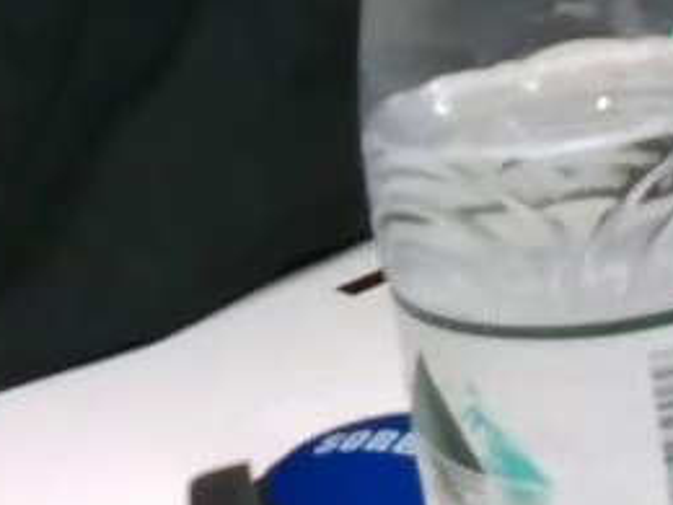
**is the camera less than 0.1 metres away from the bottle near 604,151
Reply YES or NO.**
NO

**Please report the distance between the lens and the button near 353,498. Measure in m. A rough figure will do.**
0.38 metres or so.

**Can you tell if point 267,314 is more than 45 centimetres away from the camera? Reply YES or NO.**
YES

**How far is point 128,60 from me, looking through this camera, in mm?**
Depth: 586 millimetres.

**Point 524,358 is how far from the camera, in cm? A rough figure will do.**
I'd say 22 centimetres.

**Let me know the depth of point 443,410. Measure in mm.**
I'd say 228 millimetres.

